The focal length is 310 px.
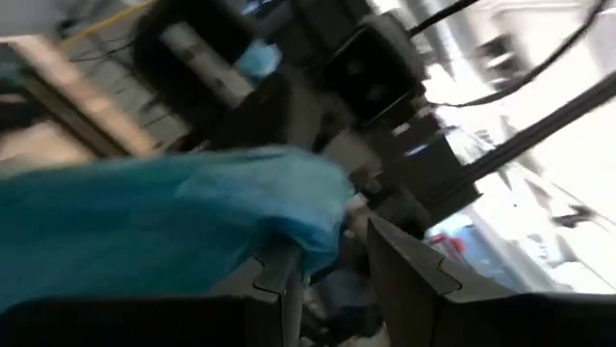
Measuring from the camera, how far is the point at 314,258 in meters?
0.09

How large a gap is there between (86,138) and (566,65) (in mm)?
3584

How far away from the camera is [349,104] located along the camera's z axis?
0.18 metres

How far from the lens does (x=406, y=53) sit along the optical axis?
0.532ft

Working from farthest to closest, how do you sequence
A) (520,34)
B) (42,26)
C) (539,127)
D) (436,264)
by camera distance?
(520,34) → (42,26) → (539,127) → (436,264)

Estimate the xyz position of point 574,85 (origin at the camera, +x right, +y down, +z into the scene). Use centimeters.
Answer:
(233.7, -81.0, 273.2)

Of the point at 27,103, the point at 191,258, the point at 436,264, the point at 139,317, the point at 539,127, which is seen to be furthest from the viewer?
the point at 539,127

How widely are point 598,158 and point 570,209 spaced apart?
738 mm

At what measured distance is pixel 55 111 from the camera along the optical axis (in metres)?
0.55

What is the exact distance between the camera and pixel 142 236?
0.10 meters

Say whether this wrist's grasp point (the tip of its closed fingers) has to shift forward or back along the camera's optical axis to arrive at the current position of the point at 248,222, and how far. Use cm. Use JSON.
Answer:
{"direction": "back", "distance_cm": 2.0}

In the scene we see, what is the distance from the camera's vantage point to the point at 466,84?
362.1 centimetres

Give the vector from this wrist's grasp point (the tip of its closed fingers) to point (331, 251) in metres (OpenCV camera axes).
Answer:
(-0.004, 0.002, -0.020)

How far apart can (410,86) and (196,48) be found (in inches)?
4.34

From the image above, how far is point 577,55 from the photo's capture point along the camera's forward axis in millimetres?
2629

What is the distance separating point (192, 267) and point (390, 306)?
0.197ft

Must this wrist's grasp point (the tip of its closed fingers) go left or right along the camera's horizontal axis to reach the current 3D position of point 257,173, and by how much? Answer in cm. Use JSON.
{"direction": "left", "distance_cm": 2.6}

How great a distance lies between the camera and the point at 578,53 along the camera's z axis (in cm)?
260.4

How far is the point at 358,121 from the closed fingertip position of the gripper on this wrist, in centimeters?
8.8

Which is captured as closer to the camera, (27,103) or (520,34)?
(27,103)

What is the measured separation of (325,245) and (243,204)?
1.02 inches

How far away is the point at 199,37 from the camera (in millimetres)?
148

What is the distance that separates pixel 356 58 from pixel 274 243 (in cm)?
12.1

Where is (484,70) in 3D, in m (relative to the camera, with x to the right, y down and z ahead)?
(1.950, -1.185, 3.461)

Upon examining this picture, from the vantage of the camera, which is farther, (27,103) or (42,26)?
(42,26)

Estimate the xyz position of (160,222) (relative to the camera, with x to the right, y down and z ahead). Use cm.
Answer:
(-4.8, 1.5, 9.9)

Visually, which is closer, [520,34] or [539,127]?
[539,127]
